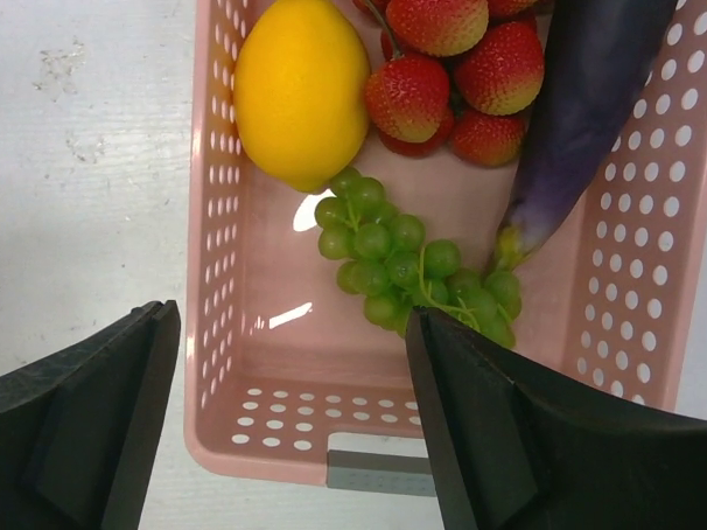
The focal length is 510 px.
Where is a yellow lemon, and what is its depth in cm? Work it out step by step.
Pixel: (302, 63)
Endpoints: (233, 88), (362, 91)
Size in the image = √((362 − 233)² + (91 − 88)²) = 129 px
True size ≈ 5.8 cm
Depth = focal length × true size / size in the image = 510 × 5.8 / 129 = 22.9 cm
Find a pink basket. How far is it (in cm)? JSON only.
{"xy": [295, 372], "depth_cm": 30.4}
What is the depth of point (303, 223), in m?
0.292
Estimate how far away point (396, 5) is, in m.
0.208
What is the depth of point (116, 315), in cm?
30.8
